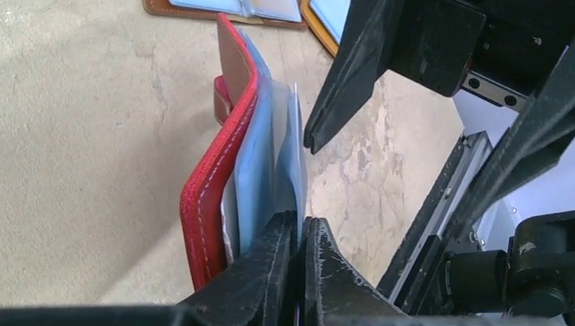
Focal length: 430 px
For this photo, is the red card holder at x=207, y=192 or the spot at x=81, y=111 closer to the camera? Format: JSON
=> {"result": "red card holder at x=207, y=192"}
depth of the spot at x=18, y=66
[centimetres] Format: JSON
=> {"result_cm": 21.7}
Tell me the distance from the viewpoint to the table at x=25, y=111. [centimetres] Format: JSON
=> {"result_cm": 21.5}
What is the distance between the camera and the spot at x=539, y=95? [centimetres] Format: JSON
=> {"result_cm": 14.5}
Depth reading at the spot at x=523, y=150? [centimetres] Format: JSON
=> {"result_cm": 14.8}
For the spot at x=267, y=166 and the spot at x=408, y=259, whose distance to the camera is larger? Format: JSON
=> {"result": "spot at x=408, y=259"}
